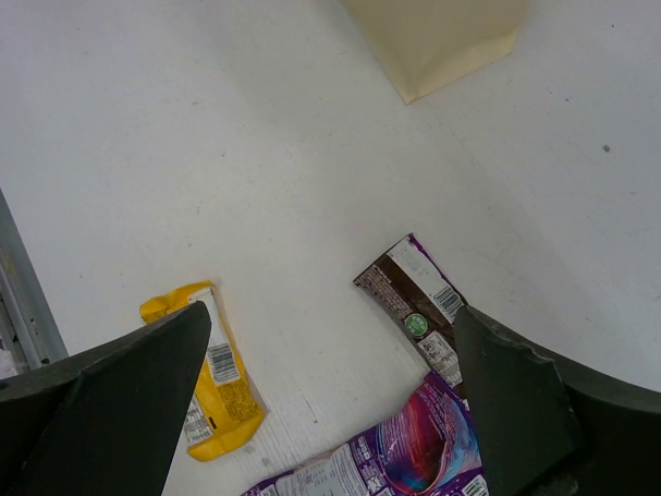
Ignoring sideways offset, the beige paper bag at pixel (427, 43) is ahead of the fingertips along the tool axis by 0.27 m.
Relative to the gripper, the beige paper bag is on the right.
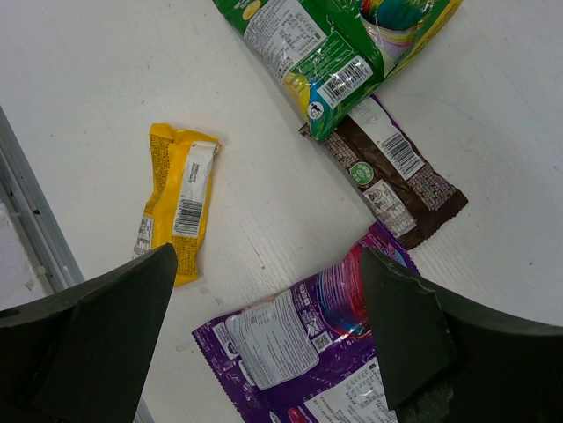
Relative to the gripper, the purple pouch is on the right.
